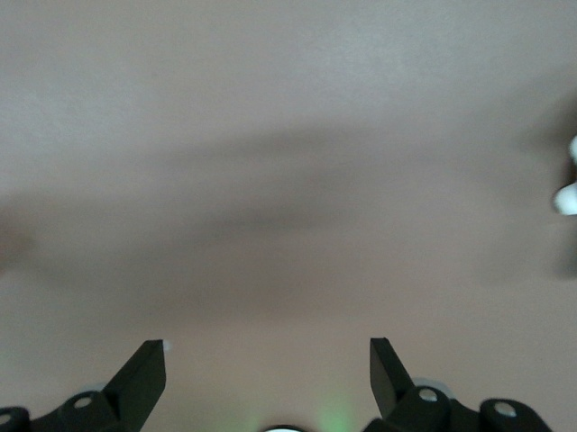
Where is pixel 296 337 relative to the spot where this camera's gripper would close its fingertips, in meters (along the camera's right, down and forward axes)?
(0.020, 0.146, 0.433)

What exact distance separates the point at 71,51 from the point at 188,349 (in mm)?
510

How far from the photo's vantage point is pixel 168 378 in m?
0.662

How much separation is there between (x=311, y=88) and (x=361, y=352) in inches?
17.03

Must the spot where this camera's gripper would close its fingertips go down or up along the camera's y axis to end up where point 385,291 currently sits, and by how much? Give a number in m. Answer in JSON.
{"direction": "down", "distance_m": 0.057}

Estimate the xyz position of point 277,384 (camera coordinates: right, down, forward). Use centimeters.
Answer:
(-2.5, 30.7, 63.7)

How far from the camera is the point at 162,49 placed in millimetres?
465

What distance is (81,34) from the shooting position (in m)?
0.470

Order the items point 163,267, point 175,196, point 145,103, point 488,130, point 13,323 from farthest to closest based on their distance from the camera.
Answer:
point 13,323 > point 163,267 > point 175,196 > point 145,103 > point 488,130

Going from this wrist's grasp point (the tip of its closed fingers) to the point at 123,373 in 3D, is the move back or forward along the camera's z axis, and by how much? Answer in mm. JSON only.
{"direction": "back", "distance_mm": 44}

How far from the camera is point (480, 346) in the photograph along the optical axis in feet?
1.852

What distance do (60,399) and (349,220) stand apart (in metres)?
0.700

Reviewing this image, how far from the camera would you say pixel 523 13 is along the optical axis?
408mm

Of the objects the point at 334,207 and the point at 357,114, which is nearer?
the point at 357,114

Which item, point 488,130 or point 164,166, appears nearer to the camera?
point 488,130

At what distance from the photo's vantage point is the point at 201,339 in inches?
24.47

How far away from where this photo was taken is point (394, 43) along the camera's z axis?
1.421ft

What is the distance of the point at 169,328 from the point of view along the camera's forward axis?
622mm

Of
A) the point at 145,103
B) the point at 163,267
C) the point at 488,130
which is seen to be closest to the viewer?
the point at 488,130

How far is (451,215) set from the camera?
0.498 metres

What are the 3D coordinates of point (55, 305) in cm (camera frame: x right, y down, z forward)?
(-43.1, 16.2, 63.3)

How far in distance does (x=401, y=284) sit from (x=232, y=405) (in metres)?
0.404

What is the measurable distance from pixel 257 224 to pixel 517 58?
40.5cm

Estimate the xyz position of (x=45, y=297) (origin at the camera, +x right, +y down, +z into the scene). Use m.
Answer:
(-0.446, 0.146, 0.629)

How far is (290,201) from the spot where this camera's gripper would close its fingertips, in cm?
36.3

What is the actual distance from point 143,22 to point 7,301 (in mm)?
562

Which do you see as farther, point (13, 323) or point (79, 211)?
point (13, 323)
